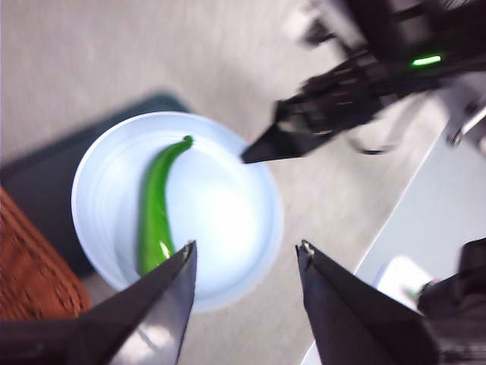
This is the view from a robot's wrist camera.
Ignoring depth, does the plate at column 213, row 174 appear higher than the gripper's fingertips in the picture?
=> Yes
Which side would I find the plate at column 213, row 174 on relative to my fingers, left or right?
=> Left
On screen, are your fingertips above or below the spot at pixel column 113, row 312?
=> Above
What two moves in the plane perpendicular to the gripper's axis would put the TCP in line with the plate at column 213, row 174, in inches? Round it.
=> Left by 2 inches, down by 3 inches
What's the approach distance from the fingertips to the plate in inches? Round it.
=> ~12 inches
